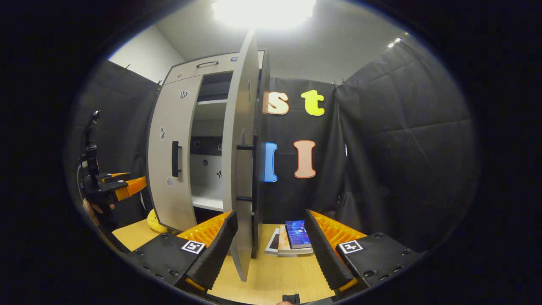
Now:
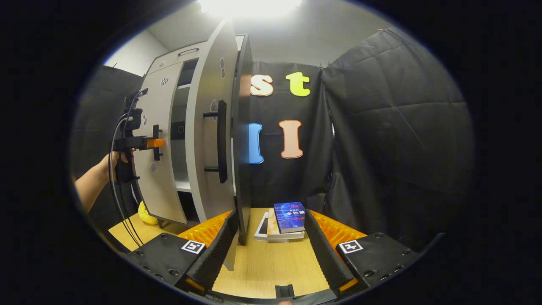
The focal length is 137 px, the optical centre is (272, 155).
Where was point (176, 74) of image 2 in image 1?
[195, 88]
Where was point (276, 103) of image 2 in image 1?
[291, 122]
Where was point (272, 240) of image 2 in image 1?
[282, 254]
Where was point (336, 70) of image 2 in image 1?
[350, 89]
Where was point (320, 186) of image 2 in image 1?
[330, 204]
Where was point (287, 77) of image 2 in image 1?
[302, 95]
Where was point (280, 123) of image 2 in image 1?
[295, 143]
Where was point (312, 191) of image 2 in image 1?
[323, 209]
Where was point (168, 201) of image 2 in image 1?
[183, 214]
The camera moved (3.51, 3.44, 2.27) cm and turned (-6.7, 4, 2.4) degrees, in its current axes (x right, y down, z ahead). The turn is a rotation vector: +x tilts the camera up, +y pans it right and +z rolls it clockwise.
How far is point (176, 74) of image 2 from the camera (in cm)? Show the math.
In image 1: (195, 88)
Lens distortion: too large to triangulate
Depth by eye ≈ 34.9 cm
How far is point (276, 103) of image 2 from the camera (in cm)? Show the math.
In image 1: (291, 122)
Lens distortion: too large to triangulate
Depth by eye ≈ 95.7 cm
